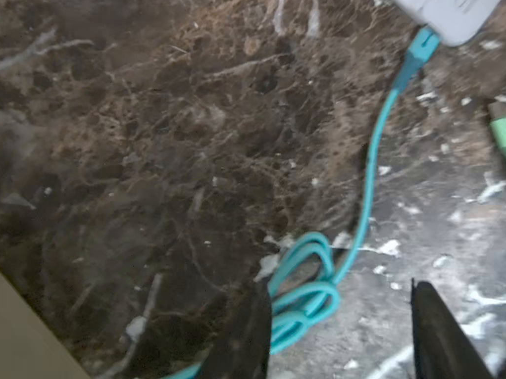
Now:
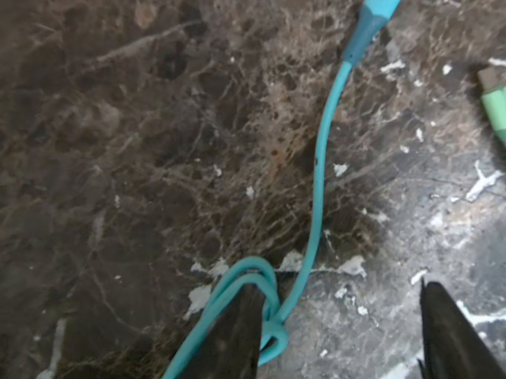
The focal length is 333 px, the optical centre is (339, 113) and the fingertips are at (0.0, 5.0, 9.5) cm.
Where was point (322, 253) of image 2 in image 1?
[367, 235]
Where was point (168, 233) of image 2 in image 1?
[250, 209]
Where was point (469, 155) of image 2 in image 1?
[480, 167]
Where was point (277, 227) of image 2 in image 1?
[333, 212]
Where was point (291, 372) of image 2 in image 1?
[334, 335]
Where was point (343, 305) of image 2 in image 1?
[380, 280]
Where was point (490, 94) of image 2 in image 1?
[497, 120]
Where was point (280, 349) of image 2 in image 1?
[333, 308]
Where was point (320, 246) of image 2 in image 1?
[366, 230]
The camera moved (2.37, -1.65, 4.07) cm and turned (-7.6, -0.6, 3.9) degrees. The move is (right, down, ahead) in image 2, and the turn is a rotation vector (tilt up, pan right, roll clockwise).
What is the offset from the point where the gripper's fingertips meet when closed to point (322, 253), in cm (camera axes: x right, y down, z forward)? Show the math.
Same point in image 1: (367, 235)
Lens distortion: small
Without the rotation = (367, 235) rotated by (7.6, 0.6, -3.9) degrees = (376, 185)
Shift in y = 185 − 253 = -68 px
Pixels from centre = 185 − 113 = 72 px
Depth = (focal length × move down − pixels from centre × move ahead) / shift = (333 × (-1.65) − 72 × 4.07) / (-68) = (-549.45 − 293.04) / (-68) = -842.49 / (-68) = 12.4 cm
Right of the camera ≈ -0.6 cm
Down from the camera ≈ 4.9 cm
Offset = (right, down, depth) − fingertips = (-0.6, 4.9, 12.4) − (0.0, 5.0, 9.5) = (-0.6, -0.1, 2.9) cm
Between the fingers? no
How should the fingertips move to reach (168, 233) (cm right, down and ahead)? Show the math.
Same point in image 1: (250, 209)
Lens distortion: small
Without the rotation = (250, 209) rotated by (7.6, 0.6, -3.9) degrees = (261, 168)
Shift in x = 261 − 168 = 93 px
Pixels from centre = 261 − 339 = -78 px
Depth = (focal length × move right − pixels from centre × move ahead) / shift = (333 × 2.37 − (-78) × 4.07) / 93 = (789.21 − (-317.46)) / 93 = 1106.67 / 93 = 11.9 cm
Right of the camera ≈ -6.1 cm
Down from the camera ≈ 4.0 cm
Offset = (right, down, depth) − fingertips = (-6.1, 4.0, 11.9) − (0.0, 5.0, 9.5) = (-6.1, -1.0, 2.4) cm
Between the fingers? no
